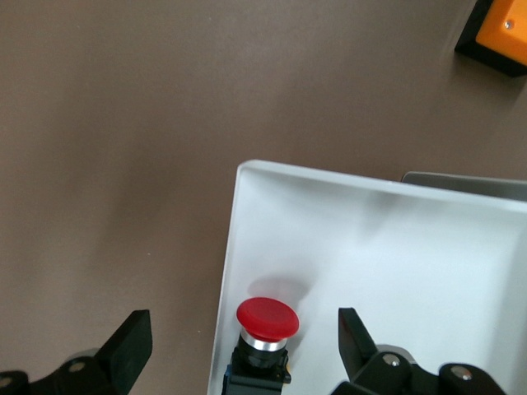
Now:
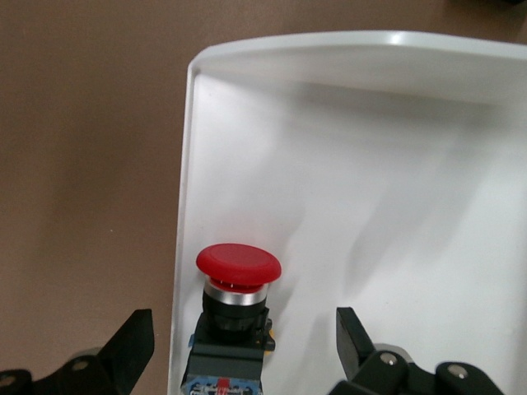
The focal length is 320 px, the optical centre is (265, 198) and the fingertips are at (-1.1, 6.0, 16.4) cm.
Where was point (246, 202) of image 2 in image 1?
[275, 266]
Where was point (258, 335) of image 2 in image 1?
[279, 370]
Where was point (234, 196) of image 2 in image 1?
[266, 262]
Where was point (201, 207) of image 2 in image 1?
[241, 269]
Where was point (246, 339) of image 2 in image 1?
[269, 373]
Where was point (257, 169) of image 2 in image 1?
[284, 243]
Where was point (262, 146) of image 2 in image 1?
[289, 225]
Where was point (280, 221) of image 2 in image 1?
[299, 282]
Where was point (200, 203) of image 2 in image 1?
[240, 267]
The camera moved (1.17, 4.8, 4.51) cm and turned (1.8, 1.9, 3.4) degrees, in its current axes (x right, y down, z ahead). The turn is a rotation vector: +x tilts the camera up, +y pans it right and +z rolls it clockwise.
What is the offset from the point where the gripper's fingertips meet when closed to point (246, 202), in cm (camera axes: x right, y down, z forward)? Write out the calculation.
Same point in image 1: (275, 266)
Lens distortion: small
Without the rotation = (275, 266) rotated by (-1.8, -1.9, -3.4) degrees = (269, 276)
Parallax in y = 276 - 202 = 74 px
Pixels from centre = 276 - 198 = 78 px
Depth = (focal length × move down - pixels from centre × move ahead) / parallax = (320 × 4.8 - 78 × 4.51) / 74 = (1536 - 351.78) / 74 = 1184.22 / 74 = 16.0 cm
Right of the camera = (x - centre x) × depth / focal length = (246 - 265) × 16.0 / 320 = -0.9 cm
Down from the camera = (y - centre y) × depth / focal length = (202 - 198) × 16.0 / 320 = 0.2 cm
From the fingertips = (right, down, depth) - fingertips = (-0.9, 0.2, 16.0) - (-1.1, 6.0, 16.4) = (0.2, -5.8, -0.4) cm
Between the fingers? no
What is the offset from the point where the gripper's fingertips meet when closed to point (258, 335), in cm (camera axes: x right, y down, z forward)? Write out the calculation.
Same point in image 1: (279, 370)
Lens distortion: small
Without the rotation = (279, 370) rotated by (-1.8, -1.9, -3.4) degrees = (279, 382)
Parallax in y = 382 - 335 = 47 px
Pixels from centre = 382 - 198 = 184 px
Depth = (focal length × move down - pixels from centre × move ahead) / parallax = (320 × 4.8 - 184 × 4.51) / 47 = (1536 - 829.84) / 47 = 706.16 / 47 = 15.0 cm
Right of the camera = (x - centre x) × depth / focal length = (258 - 265) × 15.0 / 320 = -0.3 cm
Down from the camera = (y - centre y) × depth / focal length = (335 - 198) × 15.0 / 320 = 6.4 cm
From the fingertips = (right, down, depth) - fingertips = (-0.3, 6.4, 15.0) - (-1.1, 6.0, 16.4) = (0.8, 0.4, -1.4) cm
Between the fingers? yes
